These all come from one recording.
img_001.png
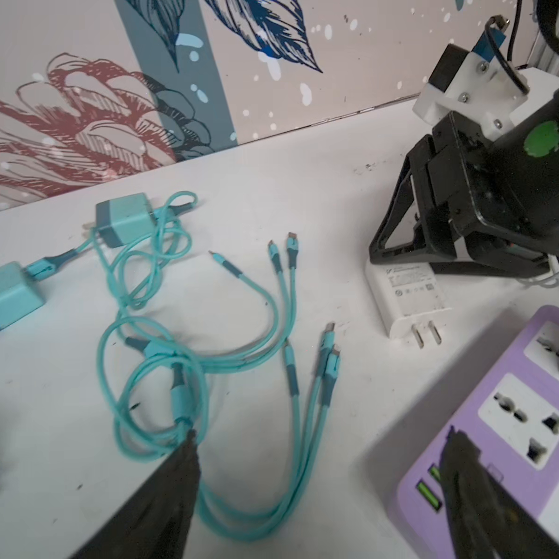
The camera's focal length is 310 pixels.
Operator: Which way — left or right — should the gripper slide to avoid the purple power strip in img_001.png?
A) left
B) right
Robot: A)
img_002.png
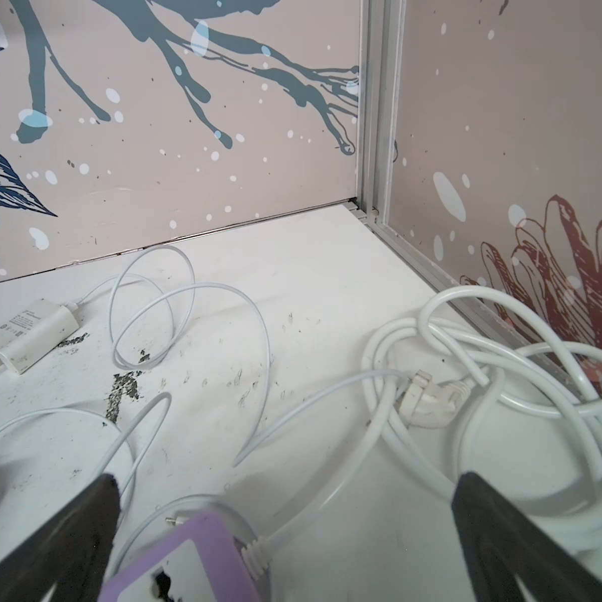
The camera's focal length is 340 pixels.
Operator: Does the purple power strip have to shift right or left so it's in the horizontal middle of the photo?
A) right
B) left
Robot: A)
